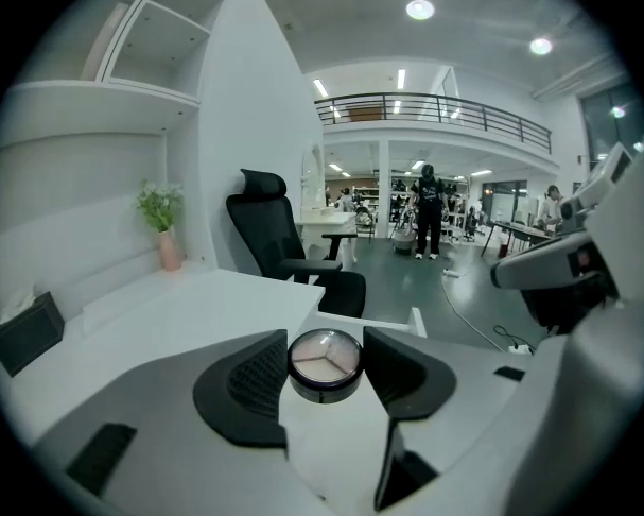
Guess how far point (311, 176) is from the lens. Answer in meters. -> Roughly 1.631 m from the viewpoint.
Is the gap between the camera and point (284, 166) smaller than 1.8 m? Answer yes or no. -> Yes
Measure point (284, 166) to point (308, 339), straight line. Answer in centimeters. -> They're about 136.1 cm apart.
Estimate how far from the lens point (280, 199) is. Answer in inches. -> Estimated at 40.4 in.
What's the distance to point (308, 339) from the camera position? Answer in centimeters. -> Around 9.1 cm.
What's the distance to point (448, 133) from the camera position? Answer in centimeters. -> Roughly 260.0 cm from the viewpoint.
